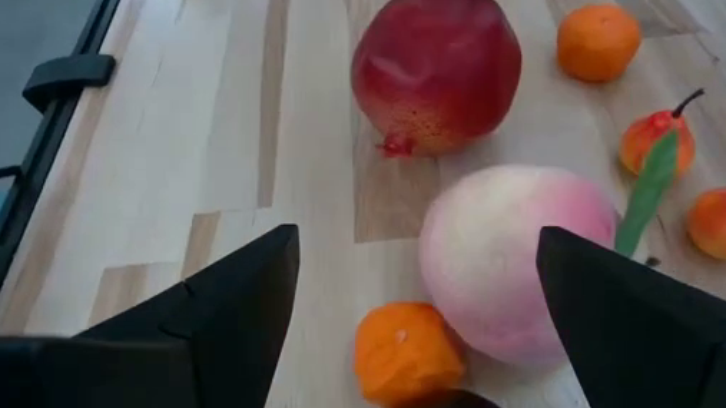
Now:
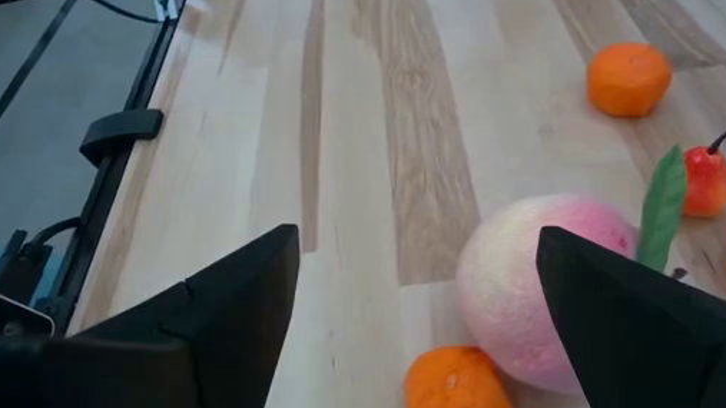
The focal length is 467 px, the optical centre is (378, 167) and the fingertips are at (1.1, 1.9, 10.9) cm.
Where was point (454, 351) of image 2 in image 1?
[406, 307]
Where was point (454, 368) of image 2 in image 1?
[405, 324]
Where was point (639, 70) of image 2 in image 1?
[609, 35]
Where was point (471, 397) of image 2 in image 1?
[419, 352]
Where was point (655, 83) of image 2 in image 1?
[623, 49]
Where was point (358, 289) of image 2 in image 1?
[313, 245]
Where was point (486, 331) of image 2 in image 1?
[451, 302]
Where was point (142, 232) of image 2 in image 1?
[89, 182]
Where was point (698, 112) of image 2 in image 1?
[662, 79]
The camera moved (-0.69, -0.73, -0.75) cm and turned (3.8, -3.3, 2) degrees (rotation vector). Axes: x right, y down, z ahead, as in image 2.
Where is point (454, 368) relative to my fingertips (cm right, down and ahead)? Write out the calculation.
In image 1: (405, 324)
Lens distortion: small
Corrected for the turn = (405, 324) rotated by (-3.8, 3.3, -2) degrees = (439, 359)
Shift in x = 439 − 454 = -15 px
Pixels from centre = 439 − 378 = 61 px
Depth = (focal length × move right − pixels from centre × move ahead) ÷ shift = (467 × (-0.69) − 61 × (-0.75)) ÷ (-15) = (-322.23 − (-45.75)) ÷ (-15) = -276.48 ÷ (-15) = 18.4 cm
Right of the camera = (x − centre x) × depth ÷ focal length = (454 − 378) × 18.4 ÷ 467 = 3.0 cm
Down from the camera = (y − centre y) × depth ÷ focal length = (368 − 167) × 18.4 ÷ 467 = 7.9 cm
Offset = (right, down, depth) − fingertips = (3.0, 7.9, 18.4) − (1.1, 1.9, 10.9) = (1.9, 6.0, 7.5) cm
Between the fingers? no
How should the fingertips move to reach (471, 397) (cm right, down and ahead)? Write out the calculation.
In image 1: (419, 352)
Lens distortion: small
Corrected for the turn = (419, 352) rotated by (-3.8, 3.3, -2) degrees = (455, 388)
Shift in x = 455 − 471 = -16 px
Pixels from centre = 455 − 378 = 77 px
Depth = (focal length × move right − pixels from centre × move ahead) ÷ shift = (467 × (-0.69) − 77 × (-0.75)) ÷ (-16) = (-322.23 − (-57.75)) ÷ (-16) = -264.48 ÷ (-16) = 16.5 cm
Right of the camera = (x − centre x) × depth ÷ focal length = (471 − 378) × 16.5 ÷ 467 = 3.3 cm
Down from the camera = (y − centre y) × depth ÷ focal length = (397 − 167) × 16.5 ÷ 467 = 8.1 cm
Offset = (right, down, depth) − fingertips = (3.3, 8.1, 16.5) − (1.1, 1.9, 10.9) = (2.2, 6.2, 5.6) cm
Between the fingers? no
